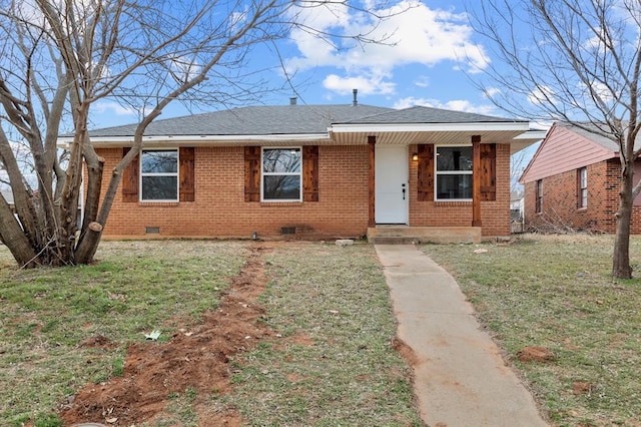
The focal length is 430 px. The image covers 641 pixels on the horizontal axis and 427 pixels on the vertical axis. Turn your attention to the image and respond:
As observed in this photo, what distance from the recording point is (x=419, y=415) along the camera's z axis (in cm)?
283

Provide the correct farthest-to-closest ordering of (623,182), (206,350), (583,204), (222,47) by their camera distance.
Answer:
(583,204)
(623,182)
(222,47)
(206,350)

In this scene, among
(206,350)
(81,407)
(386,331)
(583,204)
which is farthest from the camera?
(583,204)

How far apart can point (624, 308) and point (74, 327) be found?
5.72m

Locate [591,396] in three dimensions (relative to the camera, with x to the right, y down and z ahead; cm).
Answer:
(189, 128, 302)

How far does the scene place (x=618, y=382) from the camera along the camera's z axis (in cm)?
319

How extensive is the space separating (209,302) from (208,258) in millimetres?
2563

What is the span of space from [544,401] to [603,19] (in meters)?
5.28

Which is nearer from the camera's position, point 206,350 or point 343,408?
point 343,408

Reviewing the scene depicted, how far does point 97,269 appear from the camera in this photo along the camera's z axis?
224 inches

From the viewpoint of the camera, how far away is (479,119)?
977cm

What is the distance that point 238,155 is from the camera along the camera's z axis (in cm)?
1145

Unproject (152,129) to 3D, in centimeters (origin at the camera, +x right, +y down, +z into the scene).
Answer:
(-446, -222, 1149)

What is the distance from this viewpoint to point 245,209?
37.7ft

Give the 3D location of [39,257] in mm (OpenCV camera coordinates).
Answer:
(-3713, 576, 5711)

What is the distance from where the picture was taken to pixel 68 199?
566cm

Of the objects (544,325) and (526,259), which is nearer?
(544,325)

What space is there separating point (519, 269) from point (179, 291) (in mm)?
4974

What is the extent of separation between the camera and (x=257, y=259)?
760 cm

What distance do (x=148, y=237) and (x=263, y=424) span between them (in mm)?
9861

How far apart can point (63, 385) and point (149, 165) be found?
9.40 m

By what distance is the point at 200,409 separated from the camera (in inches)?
109

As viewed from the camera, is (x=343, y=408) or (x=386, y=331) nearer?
(x=343, y=408)
